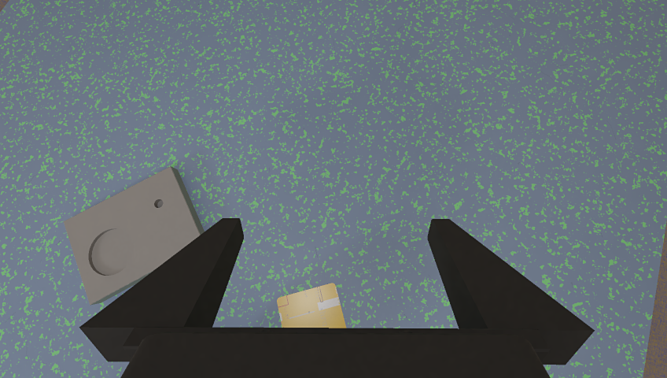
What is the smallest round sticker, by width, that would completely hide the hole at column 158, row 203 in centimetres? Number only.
0.8

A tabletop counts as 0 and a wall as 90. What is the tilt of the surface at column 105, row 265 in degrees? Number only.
0

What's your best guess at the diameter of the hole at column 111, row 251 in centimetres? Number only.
4.2

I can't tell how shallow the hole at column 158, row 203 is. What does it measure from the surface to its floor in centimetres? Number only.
0.5

